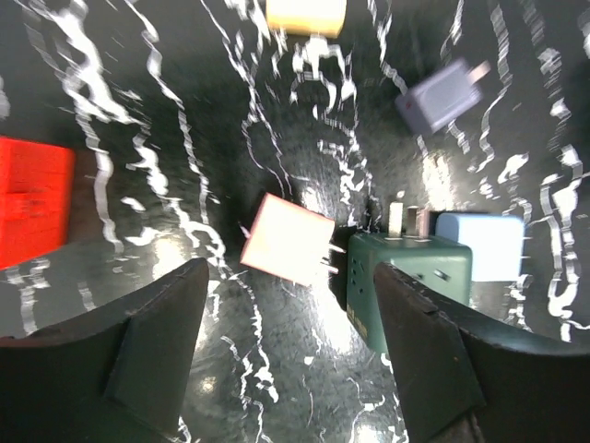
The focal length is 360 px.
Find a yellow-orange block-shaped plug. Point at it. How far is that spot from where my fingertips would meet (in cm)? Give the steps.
Where the fingertips would meet: at (291, 271), depth ≈ 14.9 cm
Yellow-orange block-shaped plug: at (296, 16), depth ≈ 19.0 cm
Ahead = object depth - fingertip depth = 19.0 - 14.9 = 4.1 cm
Right of the fingertips ≈ 0.2 cm
Down from the fingertips ≈ -13.0 cm
Distance = sqrt(ahead^2 + right^2 + down^2) = sqrt(4.1^2 + 0.2^2 + (-13.0)^2) = 13.6 cm
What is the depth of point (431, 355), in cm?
9.2
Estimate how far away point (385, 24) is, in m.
0.219
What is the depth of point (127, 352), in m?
0.078
